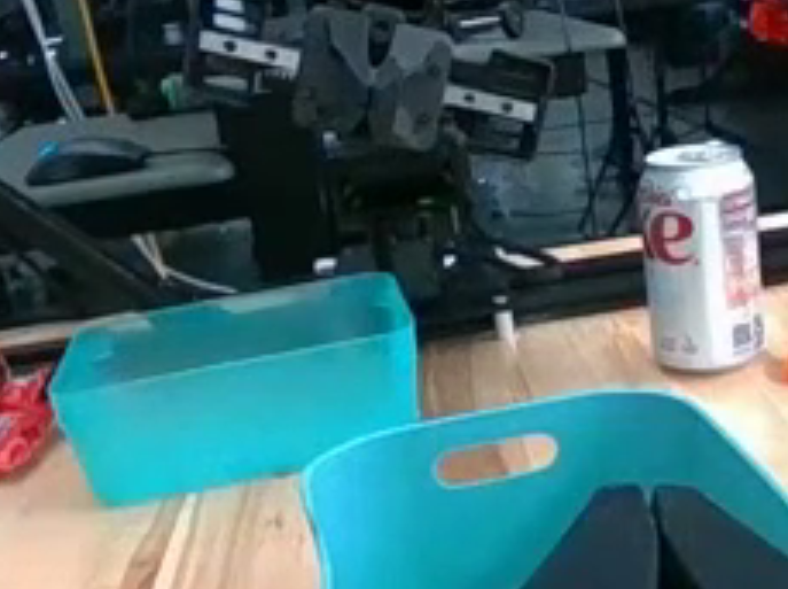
the teal bin located at x=215, y=390 width estimate: 17.6 cm
the teal bin located at x=215, y=390 z distance from camera: 56.3 cm
